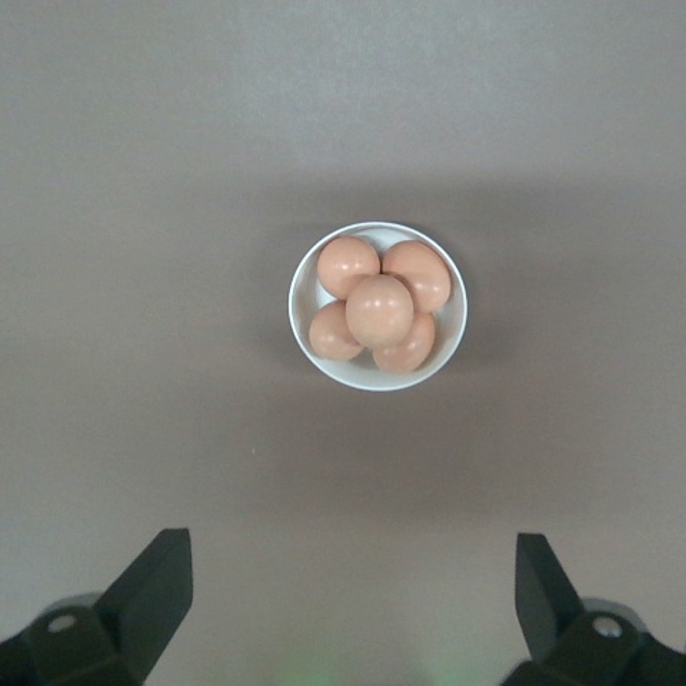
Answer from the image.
Where does the orange-brown egg at pixel (332,342) sit laterally compared with the fingertips?
[A] 3.0 centimetres to the right
[B] 3.0 centimetres to the left
Answer: B
How far in front of the tool tip does the orange-brown egg at pixel (332,342) sit along the gripper's axis, ignoring sideways offset?
[A] 33.3 centimetres
[B] 21.5 centimetres
Answer: B
How much does the wrist need to advance for the fingertips to be even with the white bowl at pixel (360,375)?
[A] 24.5 centimetres
[B] 8.3 centimetres
[C] 14.3 centimetres
[D] 42.1 centimetres
Answer: A
In the camera's picture, would you move the gripper up or down to point at the orange-brown egg at pixel (332,342)?
[A] up
[B] down
Answer: A
Looking at the wrist camera feed, what's the up/down separation between the white bowl at pixel (360,375) and the gripper's pointing line?
Answer: 1.0 centimetres up
